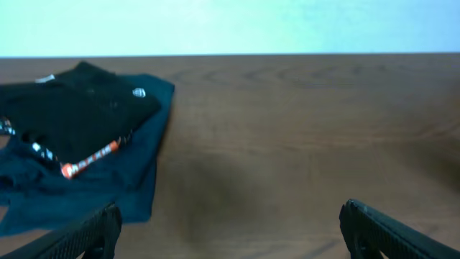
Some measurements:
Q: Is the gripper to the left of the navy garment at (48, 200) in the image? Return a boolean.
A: False
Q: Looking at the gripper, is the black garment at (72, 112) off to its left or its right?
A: Left for the black garment at (72, 112).
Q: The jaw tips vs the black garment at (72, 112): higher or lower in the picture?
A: The jaw tips are lower in the picture.
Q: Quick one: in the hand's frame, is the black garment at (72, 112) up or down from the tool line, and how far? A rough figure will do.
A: Go 59 mm down.
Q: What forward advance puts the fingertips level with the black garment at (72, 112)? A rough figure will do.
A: About 257 mm.
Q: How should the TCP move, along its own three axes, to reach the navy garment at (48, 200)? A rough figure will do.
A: Move the gripper 277 mm left, 178 mm down and 196 mm forward.
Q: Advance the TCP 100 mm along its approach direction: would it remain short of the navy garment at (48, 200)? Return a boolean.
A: True
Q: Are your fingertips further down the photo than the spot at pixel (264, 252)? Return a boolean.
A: False.
